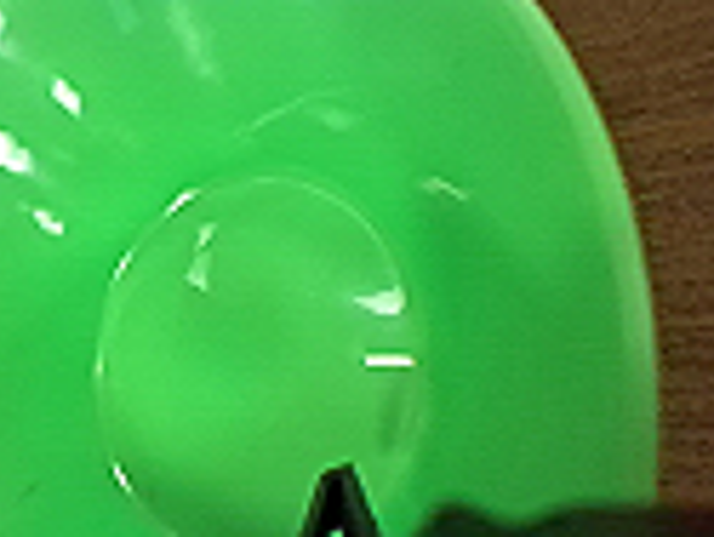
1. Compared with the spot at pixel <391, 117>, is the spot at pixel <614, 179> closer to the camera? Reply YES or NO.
YES.
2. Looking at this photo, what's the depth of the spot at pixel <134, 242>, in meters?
0.198 metres.
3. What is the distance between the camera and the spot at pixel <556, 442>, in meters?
0.080 metres.
